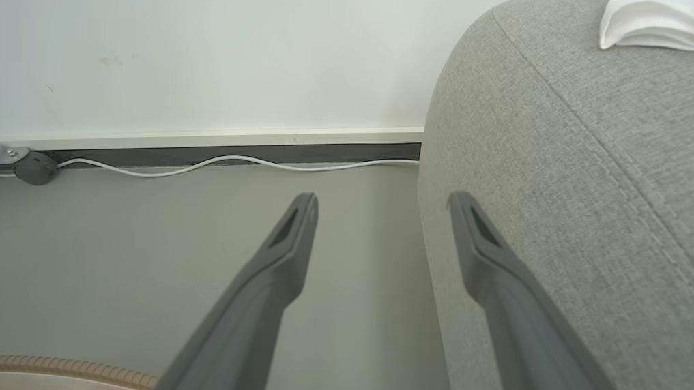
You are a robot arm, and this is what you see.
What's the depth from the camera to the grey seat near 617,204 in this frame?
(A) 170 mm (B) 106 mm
(B)
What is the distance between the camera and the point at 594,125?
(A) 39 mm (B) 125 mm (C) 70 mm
(B)
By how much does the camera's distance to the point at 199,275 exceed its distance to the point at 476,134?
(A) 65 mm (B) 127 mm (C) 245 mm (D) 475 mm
(C)
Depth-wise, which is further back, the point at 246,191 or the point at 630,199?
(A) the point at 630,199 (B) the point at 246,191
(B)
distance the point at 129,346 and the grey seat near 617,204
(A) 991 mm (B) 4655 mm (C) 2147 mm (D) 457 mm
(D)
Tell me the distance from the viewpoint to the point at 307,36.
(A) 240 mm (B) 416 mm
(B)
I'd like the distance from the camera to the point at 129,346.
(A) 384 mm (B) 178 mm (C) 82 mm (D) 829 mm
(A)
